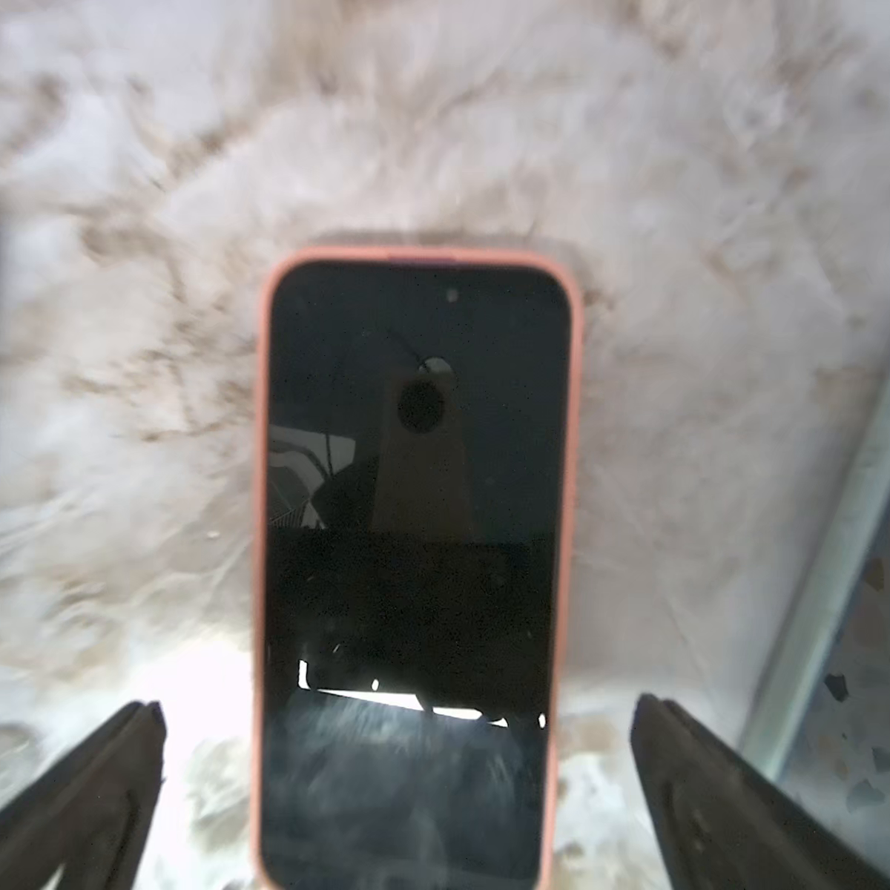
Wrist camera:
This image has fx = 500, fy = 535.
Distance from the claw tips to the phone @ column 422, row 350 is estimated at 73 mm.
